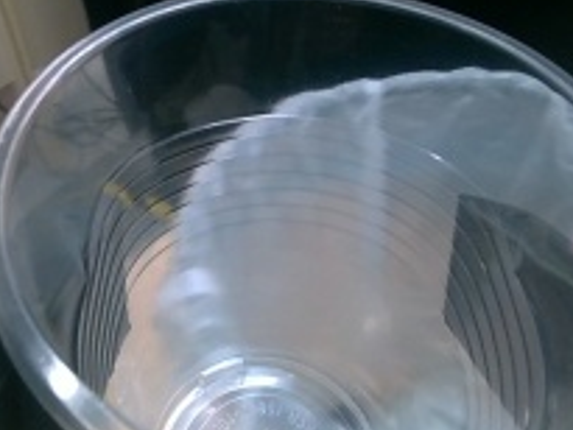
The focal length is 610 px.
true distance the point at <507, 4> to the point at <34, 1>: 1.17 m
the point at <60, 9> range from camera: 1.61 m
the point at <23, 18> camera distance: 1.52 m
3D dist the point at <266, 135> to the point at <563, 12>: 0.90 m
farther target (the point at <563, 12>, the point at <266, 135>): the point at <563, 12>
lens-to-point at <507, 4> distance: 0.96 m
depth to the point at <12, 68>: 1.54 m
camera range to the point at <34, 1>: 1.53 m
